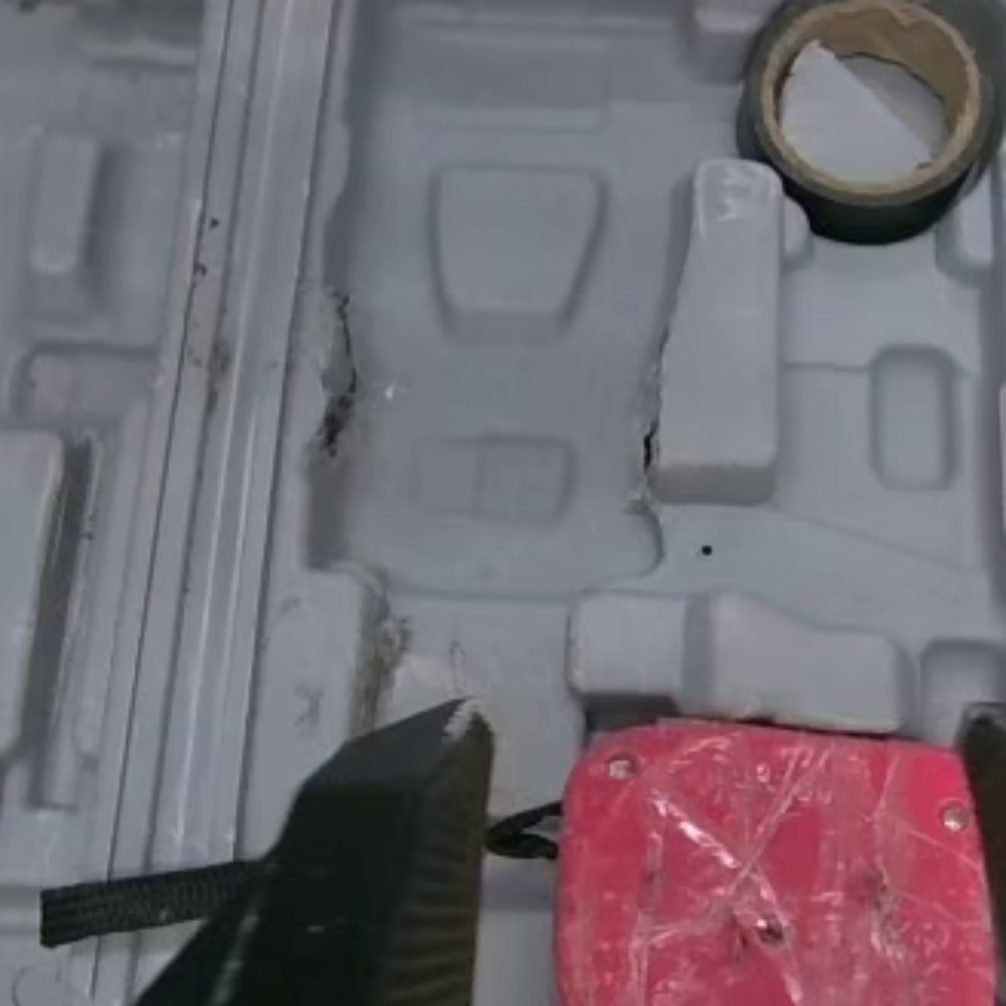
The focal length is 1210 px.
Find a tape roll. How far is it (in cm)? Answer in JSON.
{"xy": [860, 23], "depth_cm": 19.8}
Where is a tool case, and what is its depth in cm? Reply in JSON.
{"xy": [259, 424], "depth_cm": 18.0}
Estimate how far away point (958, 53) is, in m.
0.19
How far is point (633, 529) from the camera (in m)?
0.19
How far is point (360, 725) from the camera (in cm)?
17.3
